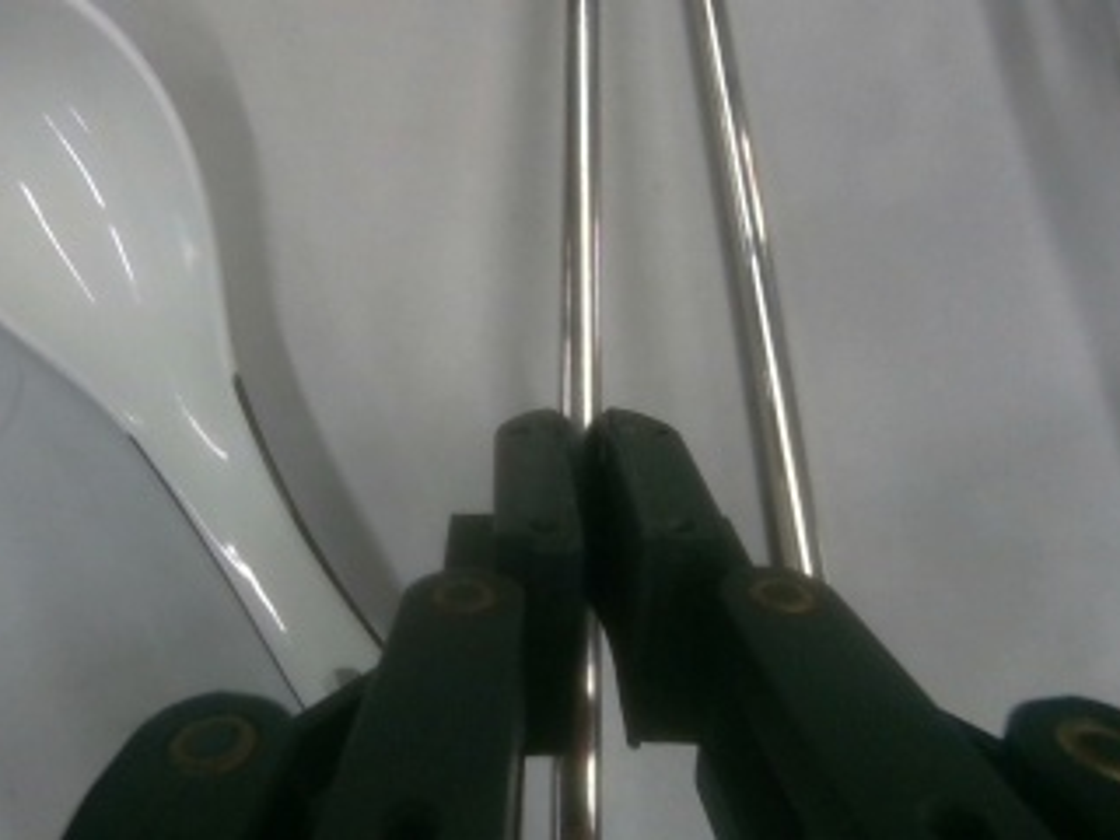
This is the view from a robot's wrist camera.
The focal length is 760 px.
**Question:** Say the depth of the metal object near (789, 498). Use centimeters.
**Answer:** 13.6 cm

